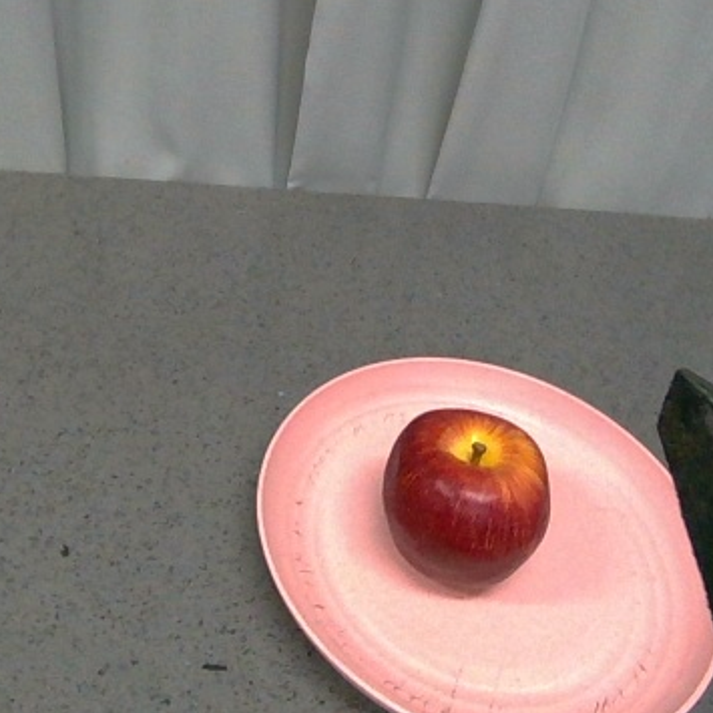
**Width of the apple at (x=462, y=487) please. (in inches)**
3.0 inches.

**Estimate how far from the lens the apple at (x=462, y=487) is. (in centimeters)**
36.0 centimeters.

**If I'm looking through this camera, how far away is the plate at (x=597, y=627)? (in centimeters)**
37.6 centimeters.

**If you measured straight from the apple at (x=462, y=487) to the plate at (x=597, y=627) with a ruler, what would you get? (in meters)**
0.101 meters.

